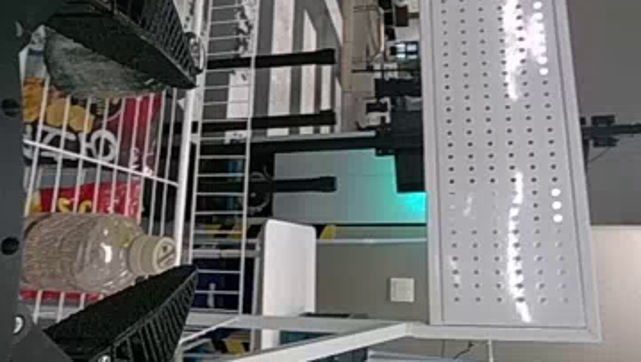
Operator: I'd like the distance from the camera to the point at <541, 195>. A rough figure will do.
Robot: 0.5 m
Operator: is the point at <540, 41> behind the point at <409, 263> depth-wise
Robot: No
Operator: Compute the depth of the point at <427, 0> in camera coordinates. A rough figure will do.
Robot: 0.5 m
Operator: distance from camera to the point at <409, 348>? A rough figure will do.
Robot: 2.0 m
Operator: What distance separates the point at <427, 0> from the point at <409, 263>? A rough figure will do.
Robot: 1.7 m
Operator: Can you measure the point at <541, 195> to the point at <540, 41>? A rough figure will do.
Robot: 0.2 m
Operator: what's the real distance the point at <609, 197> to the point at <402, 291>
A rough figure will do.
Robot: 1.6 m
